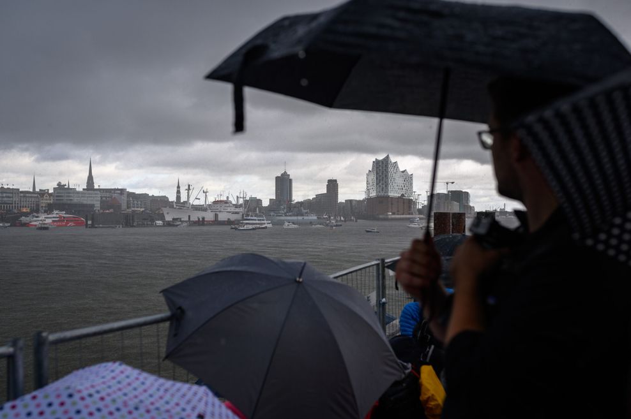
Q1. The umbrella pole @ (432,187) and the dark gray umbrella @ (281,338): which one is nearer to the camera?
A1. That would be the umbrella pole.

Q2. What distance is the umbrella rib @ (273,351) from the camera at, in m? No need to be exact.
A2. Maybe 2.14 m.

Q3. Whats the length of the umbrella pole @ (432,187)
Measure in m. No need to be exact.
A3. Approximately 0.60 m.

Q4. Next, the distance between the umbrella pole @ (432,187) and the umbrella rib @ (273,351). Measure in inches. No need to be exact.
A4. 39 in or so.

